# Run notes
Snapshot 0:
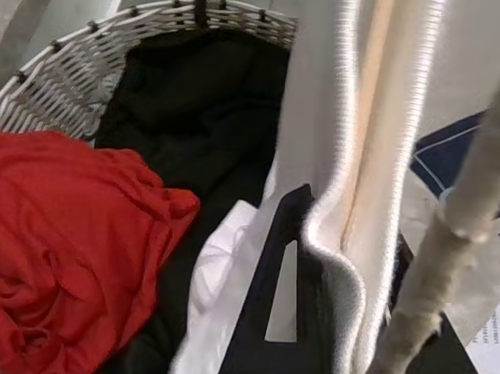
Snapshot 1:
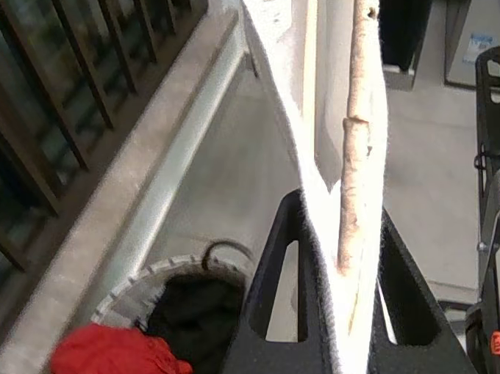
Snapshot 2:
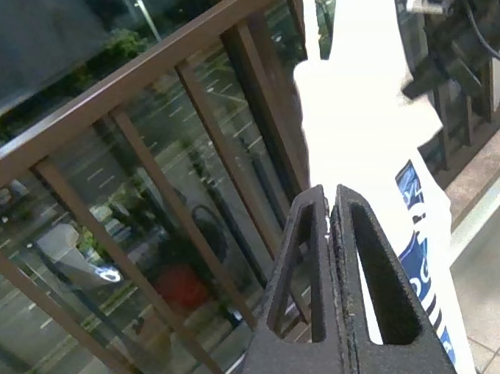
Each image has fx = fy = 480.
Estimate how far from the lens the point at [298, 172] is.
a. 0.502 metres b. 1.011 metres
b
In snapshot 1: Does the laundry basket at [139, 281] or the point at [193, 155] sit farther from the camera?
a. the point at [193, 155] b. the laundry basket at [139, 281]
a
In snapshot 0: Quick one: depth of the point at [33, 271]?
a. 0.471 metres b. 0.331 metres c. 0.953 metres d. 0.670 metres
b
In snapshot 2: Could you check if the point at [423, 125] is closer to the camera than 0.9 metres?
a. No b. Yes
b
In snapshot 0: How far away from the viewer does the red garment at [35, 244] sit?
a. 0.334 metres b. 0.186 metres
a
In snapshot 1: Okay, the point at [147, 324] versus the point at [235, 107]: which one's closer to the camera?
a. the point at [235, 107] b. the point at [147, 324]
b
